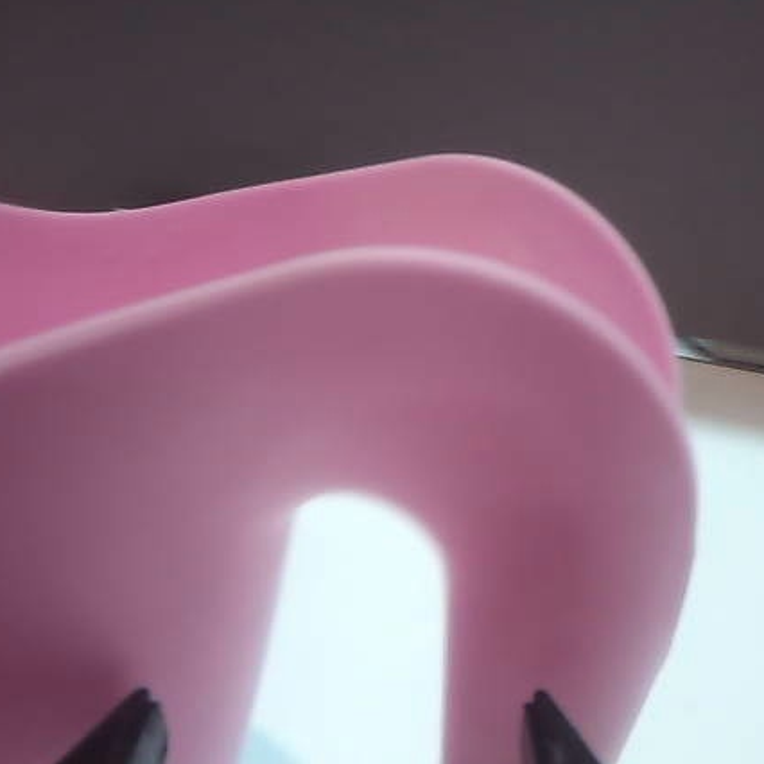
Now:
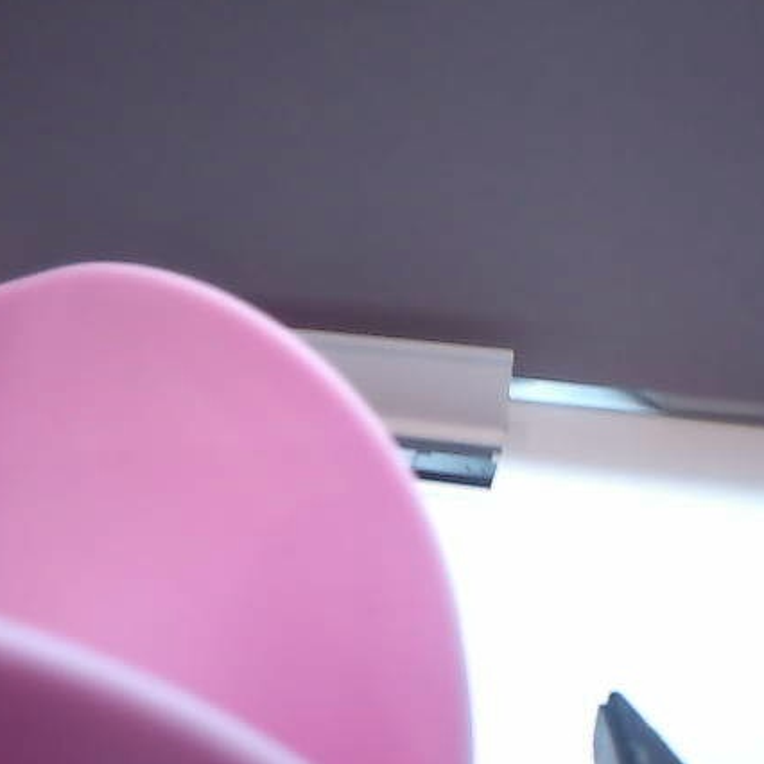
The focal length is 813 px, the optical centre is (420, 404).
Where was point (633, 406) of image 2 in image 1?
[687, 351]
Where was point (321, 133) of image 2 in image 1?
[411, 65]
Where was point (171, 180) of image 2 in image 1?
[266, 101]
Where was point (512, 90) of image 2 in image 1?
[597, 33]
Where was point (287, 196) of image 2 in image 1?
[373, 124]
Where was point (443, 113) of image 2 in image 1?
[529, 52]
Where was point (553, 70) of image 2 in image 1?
[640, 16]
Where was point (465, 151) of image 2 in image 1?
[547, 90]
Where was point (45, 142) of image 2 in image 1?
[153, 57]
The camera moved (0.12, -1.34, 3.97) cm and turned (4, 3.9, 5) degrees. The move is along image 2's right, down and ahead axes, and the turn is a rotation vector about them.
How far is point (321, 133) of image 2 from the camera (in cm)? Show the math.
Match in image 1: (411, 65)
Lens distortion: small
Without the rotation = (411, 65) rotated by (-4, -3.9, -5) degrees = (330, 133)
Parallax in x = 330 - 321 = 9 px, too small to triangulate
Estimated depth: about 54.4 cm
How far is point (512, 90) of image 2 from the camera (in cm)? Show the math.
Match in image 1: (597, 33)
Lens distortion: small
Without the rotation = (597, 33) rotated by (-4, -3.9, -5) degrees = (506, 92)
Parallax in x = 506 - 512 = -6 px, too small to triangulate
Estimated depth: about 51.0 cm
